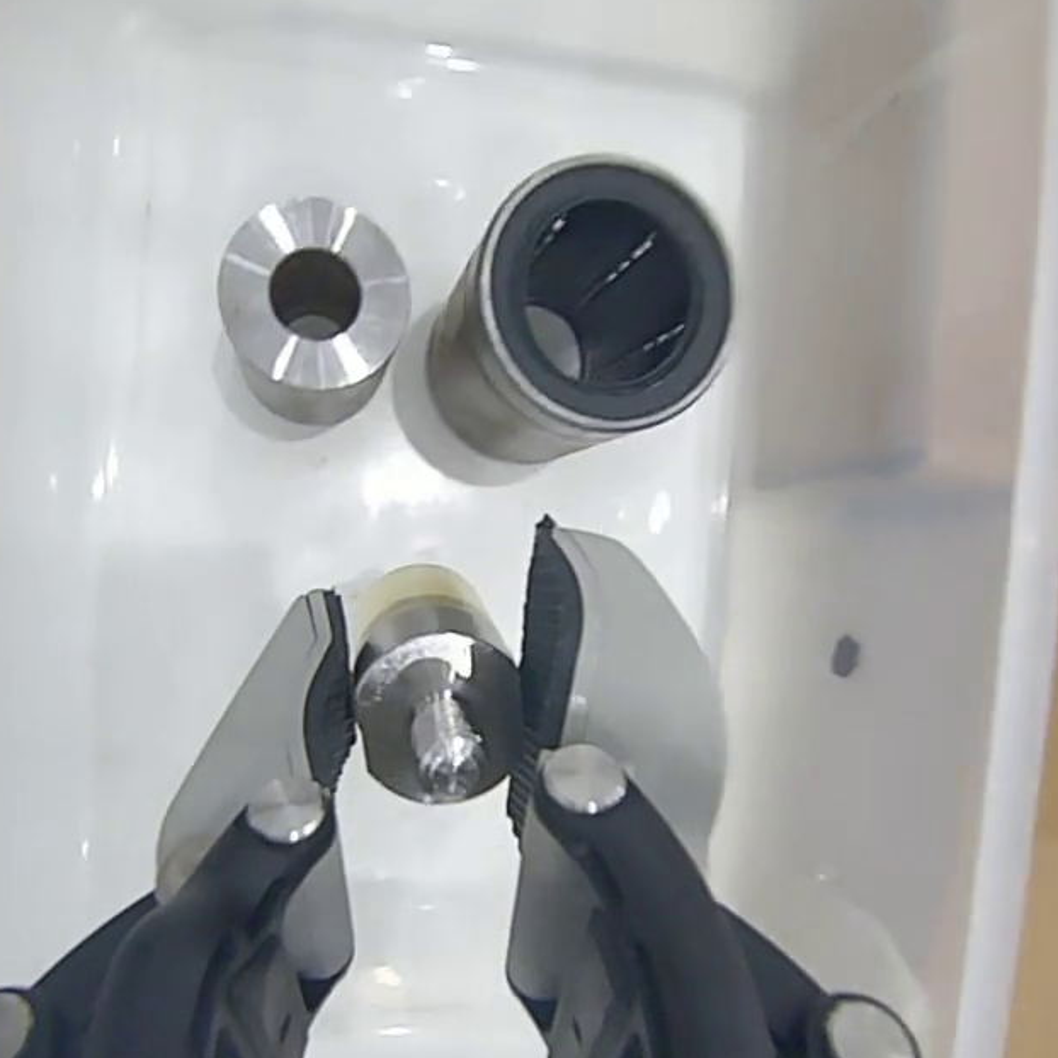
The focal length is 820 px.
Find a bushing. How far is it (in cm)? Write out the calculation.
Location: (310, 313)
Endpoints: (220, 311), (409, 311)
Size in pixels = 409 - 220 = 189 px
True size ≈ 3.7 cm
Depth = focal length · true size / size in pixels = 820 · 3.7 / 189 = 16.1 cm
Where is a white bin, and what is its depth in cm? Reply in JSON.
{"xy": [938, 546], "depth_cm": 15.6}
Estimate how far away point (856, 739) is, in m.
0.177
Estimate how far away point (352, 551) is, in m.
0.214
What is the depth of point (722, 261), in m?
0.152
